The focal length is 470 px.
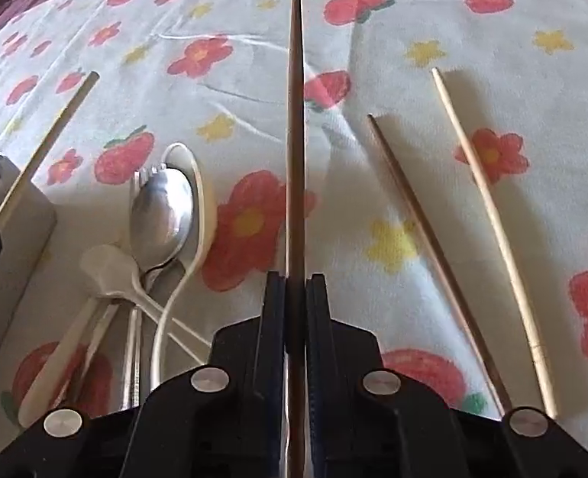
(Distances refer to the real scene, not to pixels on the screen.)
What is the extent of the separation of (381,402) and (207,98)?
272 millimetres

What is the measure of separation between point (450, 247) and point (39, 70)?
0.498 meters

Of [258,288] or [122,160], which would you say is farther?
[122,160]

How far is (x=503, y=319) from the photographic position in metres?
0.165

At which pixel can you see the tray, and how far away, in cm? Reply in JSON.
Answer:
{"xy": [2, 291], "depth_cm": 24.4}

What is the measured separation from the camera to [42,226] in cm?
27.5

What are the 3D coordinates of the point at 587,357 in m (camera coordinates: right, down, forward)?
(0.106, 0.047, 0.145)

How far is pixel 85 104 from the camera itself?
1.201ft

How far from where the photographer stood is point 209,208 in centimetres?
21.1

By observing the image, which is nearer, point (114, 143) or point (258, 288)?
point (258, 288)

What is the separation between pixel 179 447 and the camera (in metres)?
0.067

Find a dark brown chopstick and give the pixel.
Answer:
[295,115]

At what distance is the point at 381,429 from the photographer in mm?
78

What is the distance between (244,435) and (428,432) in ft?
0.100

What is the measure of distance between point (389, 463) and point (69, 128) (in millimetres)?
369

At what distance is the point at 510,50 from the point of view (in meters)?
0.240

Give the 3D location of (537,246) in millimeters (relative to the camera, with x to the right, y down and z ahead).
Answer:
(99, 6, 175)

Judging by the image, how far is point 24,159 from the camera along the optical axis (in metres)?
0.355

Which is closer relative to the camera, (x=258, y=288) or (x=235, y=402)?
(x=235, y=402)
